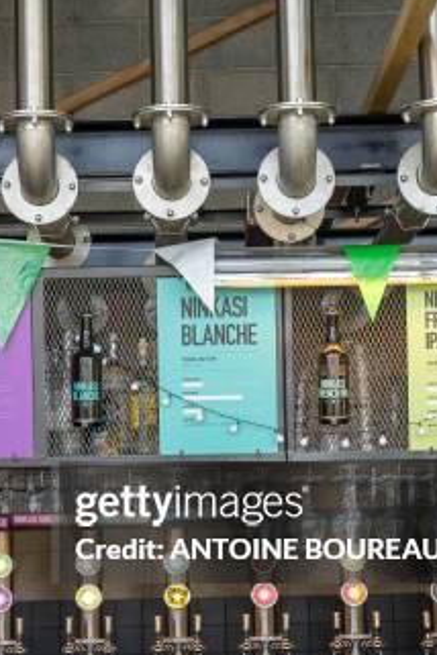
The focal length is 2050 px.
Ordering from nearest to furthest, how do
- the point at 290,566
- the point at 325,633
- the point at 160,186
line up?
the point at 160,186 → the point at 290,566 → the point at 325,633

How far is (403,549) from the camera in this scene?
19.7 ft

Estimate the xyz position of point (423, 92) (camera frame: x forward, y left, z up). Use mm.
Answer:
(5087, -507, 580)

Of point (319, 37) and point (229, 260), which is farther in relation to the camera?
point (319, 37)

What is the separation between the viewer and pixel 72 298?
18.5 ft

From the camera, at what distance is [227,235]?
21.8ft

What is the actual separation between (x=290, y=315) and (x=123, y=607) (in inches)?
84.6

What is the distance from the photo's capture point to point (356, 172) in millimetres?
5306

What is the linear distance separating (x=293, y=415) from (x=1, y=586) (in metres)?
1.82

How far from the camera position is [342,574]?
6201 millimetres

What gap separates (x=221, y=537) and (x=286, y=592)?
156cm

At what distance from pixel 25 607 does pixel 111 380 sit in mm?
2133

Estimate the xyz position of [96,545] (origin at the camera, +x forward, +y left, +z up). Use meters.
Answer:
(5.87, 0.35, -0.63)

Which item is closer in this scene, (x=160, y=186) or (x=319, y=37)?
(x=160, y=186)

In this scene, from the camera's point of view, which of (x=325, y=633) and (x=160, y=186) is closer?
(x=160, y=186)

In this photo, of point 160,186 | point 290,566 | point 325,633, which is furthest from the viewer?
point 325,633

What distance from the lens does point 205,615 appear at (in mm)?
7432

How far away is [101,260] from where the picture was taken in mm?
5838

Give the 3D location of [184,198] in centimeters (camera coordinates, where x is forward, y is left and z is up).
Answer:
(506, 8, 32)

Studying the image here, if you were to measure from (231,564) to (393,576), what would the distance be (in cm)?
59

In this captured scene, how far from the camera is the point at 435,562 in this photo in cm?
616

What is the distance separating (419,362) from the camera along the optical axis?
18.7ft

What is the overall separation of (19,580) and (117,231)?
1.65 meters
